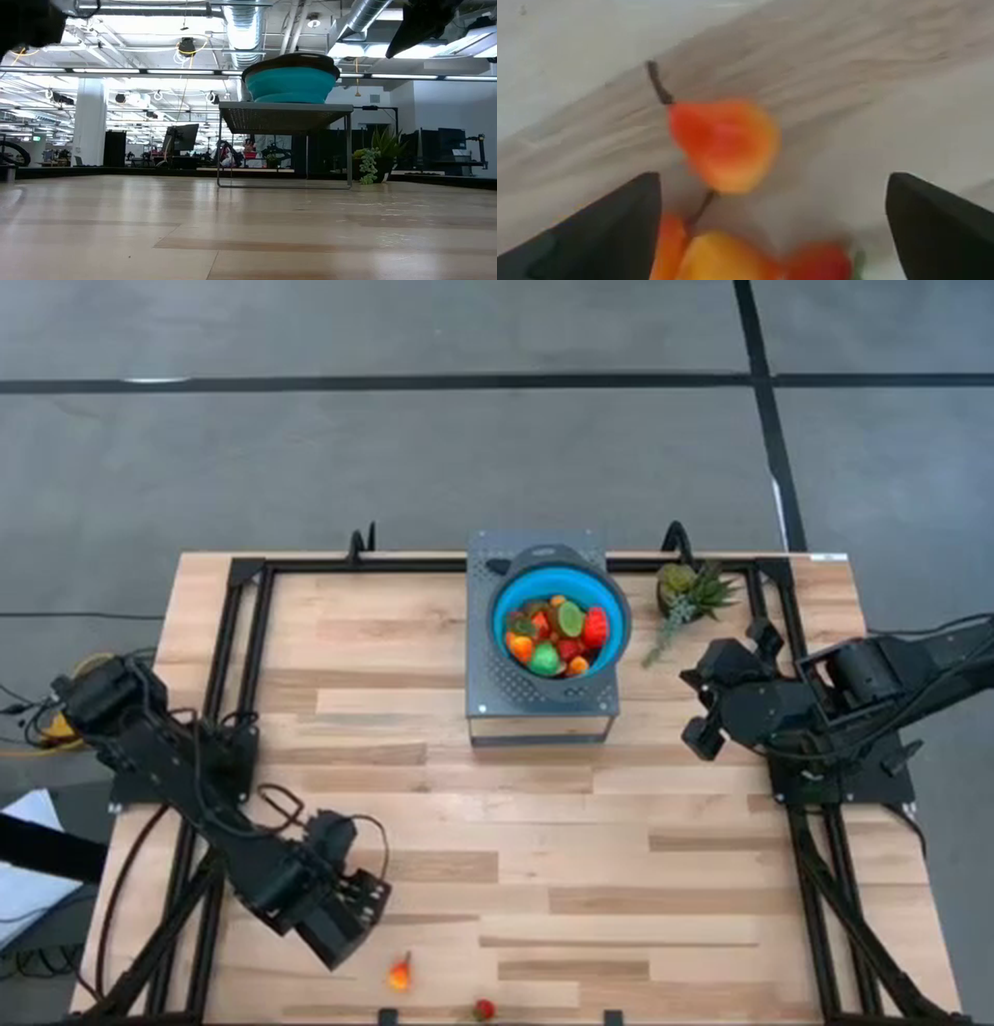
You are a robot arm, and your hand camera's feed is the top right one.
<question>What's the left-right and up-down distance between where the gripper is pointing and the orange-yellow fruit near (717, 276), in inches? Reply in plain English.</question>
<answer>Needs 0.7 inches to the left and 1.7 inches down to point at the orange-yellow fruit near (717, 276).</answer>
<question>Give me the range from the camera to the red strawberry near (821, 279). Use inches. Reply in plain English.</question>
<answer>Estimated at 5.9 inches.</answer>
<question>What's the horizontal offset of the red strawberry near (821, 279) from the tool tip in this view, in inches? Reply in plain English.</question>
<answer>0.7 inches to the right, approximately.</answer>
<question>Tell me the sideways offset of the orange-red pear near (724, 141) relative to the end effector. Use inches. Reply in plain English.</question>
<answer>My estimate is 0.6 inches to the left.</answer>
<question>The orange-yellow fruit near (717, 276) — how far ahead of the fingertips along the approach axis, in inches? Reply in plain English.</question>
<answer>About 0.8 inches.</answer>
